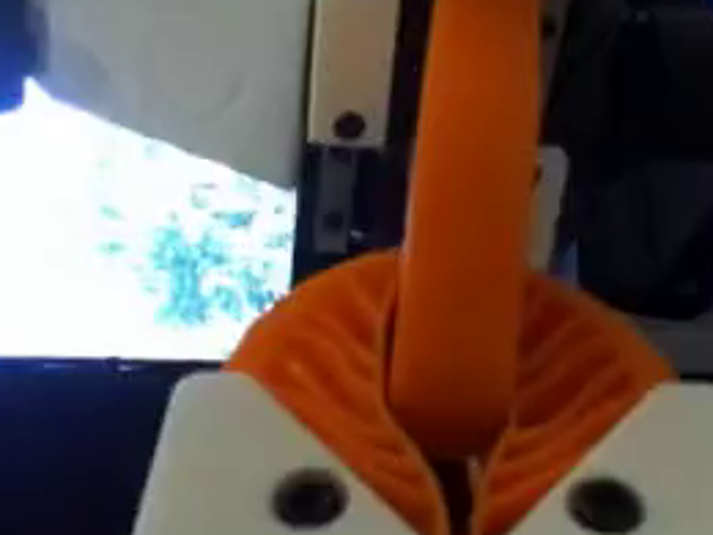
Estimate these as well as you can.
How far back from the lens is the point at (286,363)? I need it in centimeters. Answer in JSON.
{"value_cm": 16.9}
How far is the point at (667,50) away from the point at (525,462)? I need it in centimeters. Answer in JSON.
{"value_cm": 26.7}
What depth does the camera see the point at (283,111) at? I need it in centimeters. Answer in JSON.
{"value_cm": 26.7}
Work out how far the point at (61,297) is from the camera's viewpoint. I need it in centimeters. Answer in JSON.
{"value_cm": 253.4}
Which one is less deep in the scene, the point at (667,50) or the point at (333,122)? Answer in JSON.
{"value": "point at (333,122)"}
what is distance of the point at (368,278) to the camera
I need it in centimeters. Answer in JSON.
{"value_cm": 17.7}
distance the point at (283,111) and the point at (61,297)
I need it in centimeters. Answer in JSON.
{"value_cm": 237.6}
